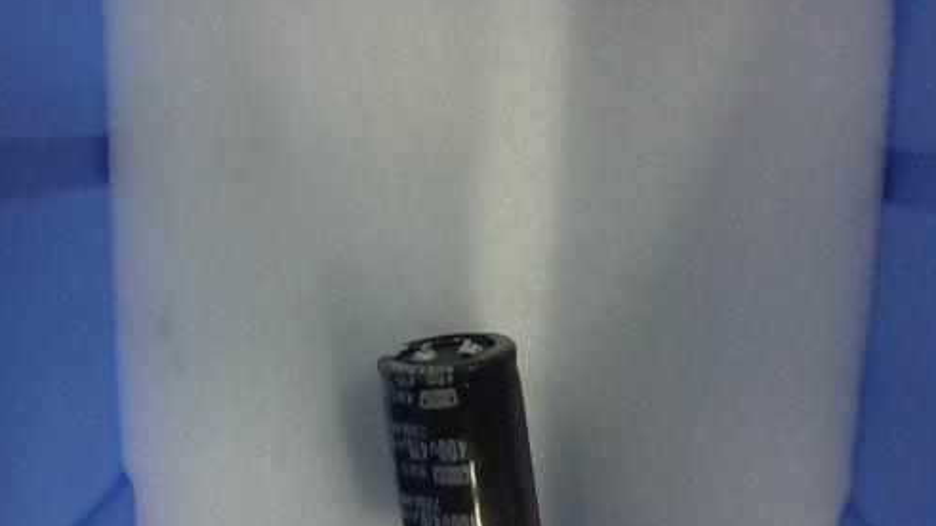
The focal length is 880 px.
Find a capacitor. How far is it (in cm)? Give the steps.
Pixel: (452, 387)
Endpoints: (395, 476), (529, 457)
Span in the image = sqrt((529 - 395)**2 + (476 - 457)**2) = 135 px
Real span ~ 3.0 cm
Distance = focal length * real span / span in the image = 880 * 3.0 / 135 = 19.6 cm
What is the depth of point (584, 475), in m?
0.214
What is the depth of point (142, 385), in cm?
21.7
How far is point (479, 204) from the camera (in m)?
0.206
